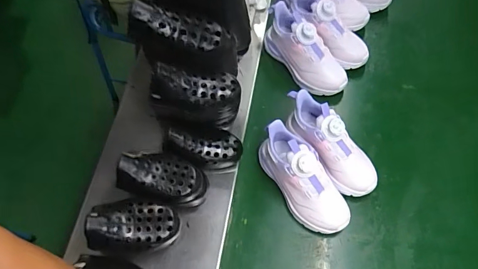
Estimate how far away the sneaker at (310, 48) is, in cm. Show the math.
Edges: (269, 10), (344, 88)
Physical size parallel to the image plane ≈ 22.0 cm
Size in pixels = sqrt((344 - 269)^2 + (88 - 10)^2) = 108 px
Focal length ≈ 360 px
Depth = focal length * physical size / size in pixels = 360 * 22.0 / 108 = 73.3 cm
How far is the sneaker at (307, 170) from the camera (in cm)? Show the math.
Edges: (269, 123), (339, 232)
Physical size parallel to the image plane ≈ 21.8 cm
Size in pixels = sqrt((339 - 269)^2 + (232 - 123)^2) = 130 px
Depth = focal length * physical size / size in pixels = 360 * 21.8 / 130 = 60.4 cm
